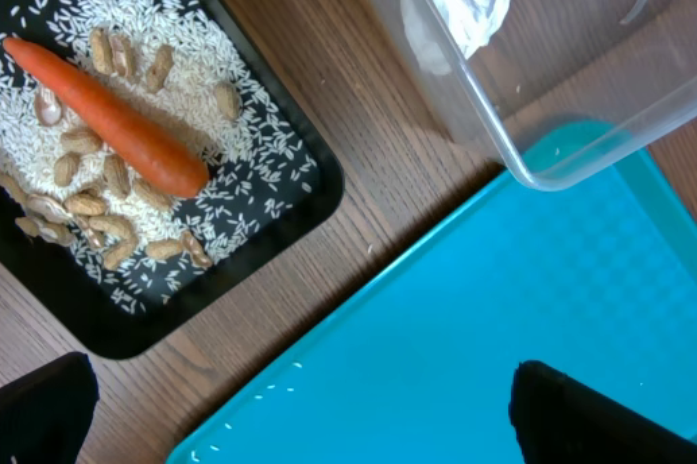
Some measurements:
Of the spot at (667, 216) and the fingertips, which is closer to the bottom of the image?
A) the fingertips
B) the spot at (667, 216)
A
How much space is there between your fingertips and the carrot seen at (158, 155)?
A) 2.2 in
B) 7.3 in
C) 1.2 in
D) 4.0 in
B
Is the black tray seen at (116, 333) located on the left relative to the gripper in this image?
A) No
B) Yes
B
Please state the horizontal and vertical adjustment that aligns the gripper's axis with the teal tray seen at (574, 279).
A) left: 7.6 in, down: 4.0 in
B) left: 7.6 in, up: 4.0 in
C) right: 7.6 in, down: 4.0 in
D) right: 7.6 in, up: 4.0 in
C
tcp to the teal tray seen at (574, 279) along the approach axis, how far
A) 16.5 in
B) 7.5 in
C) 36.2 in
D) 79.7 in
B
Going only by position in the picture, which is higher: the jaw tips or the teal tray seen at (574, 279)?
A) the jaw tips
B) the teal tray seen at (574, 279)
B
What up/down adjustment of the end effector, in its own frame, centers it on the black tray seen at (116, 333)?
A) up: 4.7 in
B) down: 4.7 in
B
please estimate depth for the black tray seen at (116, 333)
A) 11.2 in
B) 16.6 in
A
